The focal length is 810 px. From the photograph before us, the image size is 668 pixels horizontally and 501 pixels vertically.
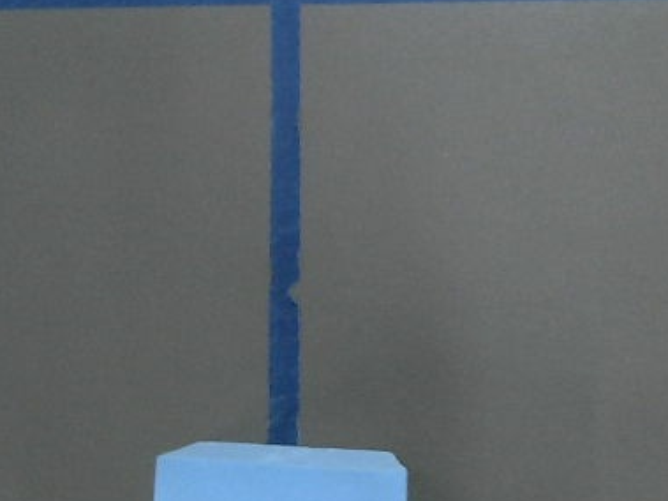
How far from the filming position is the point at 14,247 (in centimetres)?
25.8

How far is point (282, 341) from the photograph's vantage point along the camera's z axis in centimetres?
25.2

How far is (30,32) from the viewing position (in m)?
0.270

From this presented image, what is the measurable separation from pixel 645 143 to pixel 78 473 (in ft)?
0.672

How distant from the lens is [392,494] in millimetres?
184

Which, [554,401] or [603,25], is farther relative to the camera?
[603,25]

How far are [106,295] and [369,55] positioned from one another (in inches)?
4.49

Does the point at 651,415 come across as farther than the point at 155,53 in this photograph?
No

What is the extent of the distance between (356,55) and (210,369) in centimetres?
11.1

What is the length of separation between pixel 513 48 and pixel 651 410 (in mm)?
121

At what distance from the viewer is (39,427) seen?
0.814ft

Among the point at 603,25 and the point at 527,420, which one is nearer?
the point at 527,420

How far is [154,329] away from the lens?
0.829ft

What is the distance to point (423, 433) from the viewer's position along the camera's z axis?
0.246 m

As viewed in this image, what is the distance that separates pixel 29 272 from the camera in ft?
0.842

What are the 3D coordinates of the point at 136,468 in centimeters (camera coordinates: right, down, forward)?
(-6.0, 6.7, 24.6)

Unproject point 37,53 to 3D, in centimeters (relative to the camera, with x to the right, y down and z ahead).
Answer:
(-9.7, -6.5, 26.9)

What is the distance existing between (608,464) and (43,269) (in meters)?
0.185

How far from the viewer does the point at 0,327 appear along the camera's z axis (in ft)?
0.832

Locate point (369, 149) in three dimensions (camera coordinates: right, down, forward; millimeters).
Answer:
(11, -32, 261)

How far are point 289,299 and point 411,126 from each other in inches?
2.66
